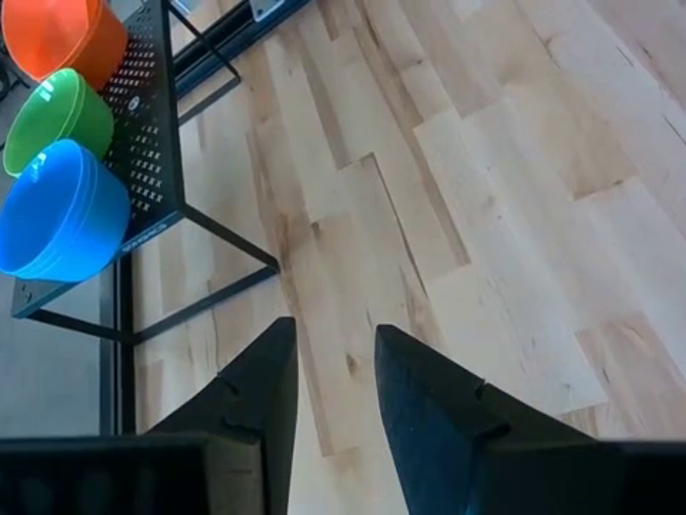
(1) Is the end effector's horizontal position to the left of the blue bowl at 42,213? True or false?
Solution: false
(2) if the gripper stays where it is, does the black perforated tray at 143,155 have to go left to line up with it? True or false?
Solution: false
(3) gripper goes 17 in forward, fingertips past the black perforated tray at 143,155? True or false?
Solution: true
